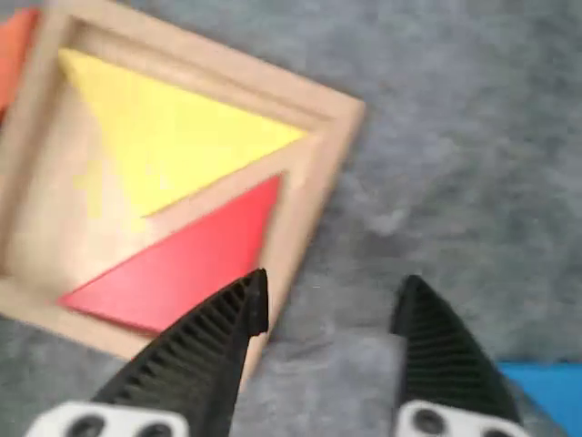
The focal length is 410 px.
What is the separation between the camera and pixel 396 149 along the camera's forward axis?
15.8cm

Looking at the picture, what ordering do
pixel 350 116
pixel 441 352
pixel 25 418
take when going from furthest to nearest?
pixel 25 418 > pixel 350 116 > pixel 441 352

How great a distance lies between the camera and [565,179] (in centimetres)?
15.8

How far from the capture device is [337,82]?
0.515 feet

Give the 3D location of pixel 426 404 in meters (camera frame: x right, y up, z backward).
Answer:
(0.024, -0.034, -0.076)

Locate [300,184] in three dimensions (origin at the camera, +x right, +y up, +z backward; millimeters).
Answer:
(0, 13, -159)

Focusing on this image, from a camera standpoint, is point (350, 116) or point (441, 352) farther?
point (350, 116)

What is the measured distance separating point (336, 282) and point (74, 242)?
0.345ft

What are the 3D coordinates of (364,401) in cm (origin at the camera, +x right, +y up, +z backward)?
(2.6, -7.4, -16.8)

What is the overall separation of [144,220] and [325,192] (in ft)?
0.236

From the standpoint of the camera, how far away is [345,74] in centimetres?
15.7

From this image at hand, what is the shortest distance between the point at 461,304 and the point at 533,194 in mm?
51

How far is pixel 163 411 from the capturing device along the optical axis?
0.075 metres

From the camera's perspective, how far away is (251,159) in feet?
0.508

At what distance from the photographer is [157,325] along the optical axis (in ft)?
0.536

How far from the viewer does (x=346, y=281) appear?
0.163 m

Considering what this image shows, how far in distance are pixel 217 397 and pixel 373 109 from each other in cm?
11.6

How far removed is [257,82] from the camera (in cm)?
14.9

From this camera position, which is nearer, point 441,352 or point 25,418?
point 441,352

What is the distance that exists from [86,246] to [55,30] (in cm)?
8.0

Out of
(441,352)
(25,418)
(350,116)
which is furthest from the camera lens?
(25,418)

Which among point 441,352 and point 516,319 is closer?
point 441,352

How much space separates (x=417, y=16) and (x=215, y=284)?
12.8cm
